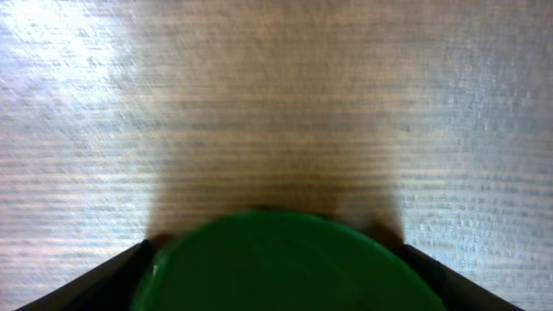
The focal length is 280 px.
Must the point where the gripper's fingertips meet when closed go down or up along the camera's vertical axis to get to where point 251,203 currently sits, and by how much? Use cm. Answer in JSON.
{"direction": "up", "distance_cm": 1.9}

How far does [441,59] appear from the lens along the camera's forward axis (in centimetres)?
7.5

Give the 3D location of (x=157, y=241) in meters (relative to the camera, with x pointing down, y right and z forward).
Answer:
(0.030, -0.040, 0.097)

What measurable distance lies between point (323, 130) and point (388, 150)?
0.069 feet

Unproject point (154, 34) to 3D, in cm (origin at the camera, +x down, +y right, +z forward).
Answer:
(-3.2, -3.2, 7.4)

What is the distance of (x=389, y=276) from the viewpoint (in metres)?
0.082

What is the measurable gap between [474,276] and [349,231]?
52 millimetres

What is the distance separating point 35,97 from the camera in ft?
0.264

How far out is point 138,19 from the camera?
0.239 ft

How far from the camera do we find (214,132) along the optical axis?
0.083m

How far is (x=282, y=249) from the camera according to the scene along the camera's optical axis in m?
0.084

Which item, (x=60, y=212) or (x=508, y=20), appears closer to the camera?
(x=508, y=20)

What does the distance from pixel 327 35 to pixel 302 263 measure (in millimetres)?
63

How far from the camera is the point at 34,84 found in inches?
3.11

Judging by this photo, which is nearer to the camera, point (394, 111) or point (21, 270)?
point (394, 111)

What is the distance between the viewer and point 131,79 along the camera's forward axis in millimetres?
78

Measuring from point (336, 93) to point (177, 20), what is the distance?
4.7cm

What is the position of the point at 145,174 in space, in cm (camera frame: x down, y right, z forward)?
(0.6, -4.1, 8.9)

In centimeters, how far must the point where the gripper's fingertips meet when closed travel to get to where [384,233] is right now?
3.9

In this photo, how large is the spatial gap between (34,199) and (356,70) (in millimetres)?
110

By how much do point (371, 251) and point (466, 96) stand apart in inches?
2.10

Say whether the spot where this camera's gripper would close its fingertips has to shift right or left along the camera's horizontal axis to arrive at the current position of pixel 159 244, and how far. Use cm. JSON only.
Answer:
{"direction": "left", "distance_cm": 4.0}

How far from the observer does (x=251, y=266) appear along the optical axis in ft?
0.263

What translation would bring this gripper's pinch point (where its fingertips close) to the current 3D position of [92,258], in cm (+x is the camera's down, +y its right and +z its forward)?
(0.3, -6.6, 0.6)
